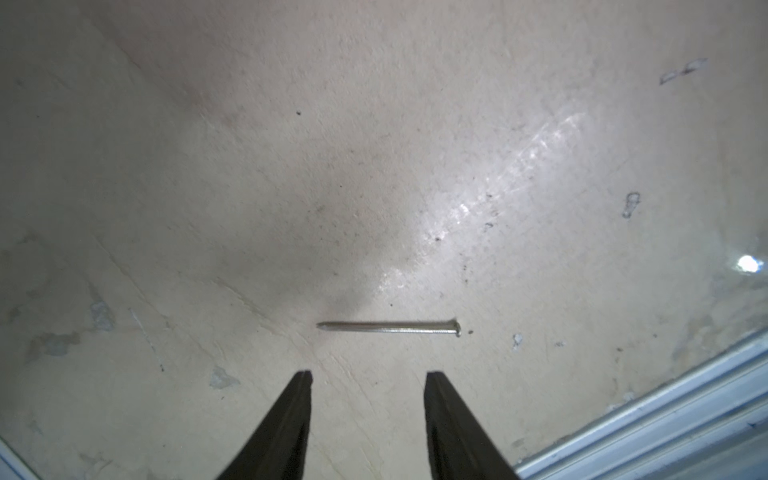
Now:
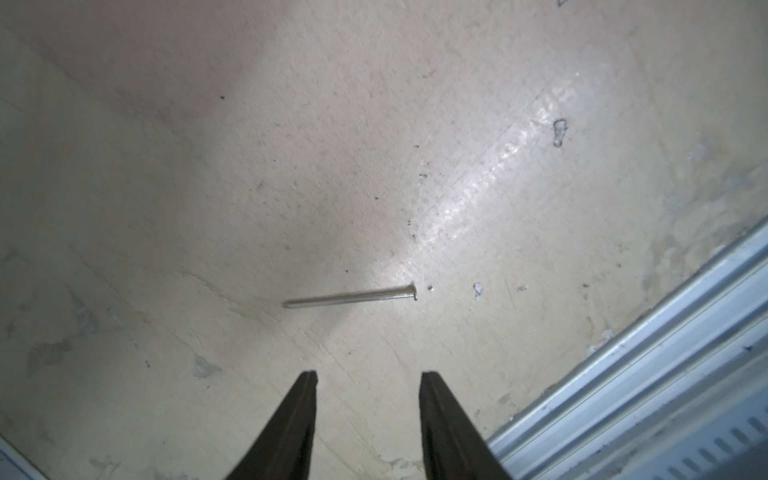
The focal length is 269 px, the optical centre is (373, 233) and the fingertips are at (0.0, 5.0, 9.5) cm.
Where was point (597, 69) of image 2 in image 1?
[681, 151]
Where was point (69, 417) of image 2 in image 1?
[65, 409]
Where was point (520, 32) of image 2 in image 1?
[617, 102]
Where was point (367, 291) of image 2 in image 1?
[408, 322]
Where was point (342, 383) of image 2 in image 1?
[362, 410]
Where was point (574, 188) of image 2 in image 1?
[631, 259]
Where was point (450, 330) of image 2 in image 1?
[481, 373]
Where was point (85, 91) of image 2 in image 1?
[147, 80]
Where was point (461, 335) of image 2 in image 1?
[490, 379]
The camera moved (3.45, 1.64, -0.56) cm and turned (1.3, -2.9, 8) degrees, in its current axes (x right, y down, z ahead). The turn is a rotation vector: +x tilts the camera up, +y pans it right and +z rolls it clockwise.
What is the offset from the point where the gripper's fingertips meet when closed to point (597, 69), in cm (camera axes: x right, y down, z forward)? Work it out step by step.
In image 1: (681, 151)
Lens distortion: small
With the camera's turn undone = (681, 151) rotated by (-1.3, 2.9, -8) degrees = (696, 108)
Shift in x = 696 - 597 = 99 px
Pixels from centre = 696 - 373 = 323 px
Depth = (focal length × move right - pixels from centre × move ahead) / shift = (269 × 3.45 - 323 × (-0.56)) / 99 = (928.05 - (-180.88)) / 99 = 1108.93 / 99 = 11.2 cm
Right of the camera ≈ 9.4 cm
Down from the camera ≈ -6.4 cm
Offset = (right, down, depth) - fingertips = (9.4, -6.4, 11.2) - (0.0, 5.0, 9.5) = (9.4, -11.4, 1.7) cm
If I closed now, would that point be between the fingertips? no
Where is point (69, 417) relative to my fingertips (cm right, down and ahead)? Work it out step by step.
In image 1: (65, 409)
Lens distortion: small
With the camera's turn undone = (65, 409) rotated by (-1.3, 2.9, -8) degrees = (116, 447)
Shift in x = 116 - 69 = 47 px
Pixels from centre = 116 - 373 = -257 px
Depth = (focal length × move right - pixels from centre × move ahead) / shift = (269 × 3.45 - (-257) × (-0.56)) / 47 = (928.05 - 143.92) / 47 = 784.13 / 47 = 16.7 cm
Right of the camera ≈ -18.9 cm
Down from the camera ≈ 10.8 cm
Offset = (right, down, depth) - fingertips = (-18.9, 10.8, 16.7) - (0.0, 5.0, 9.5) = (-18.9, 5.8, 7.2) cm
If I closed now, would that point be between the fingertips? no
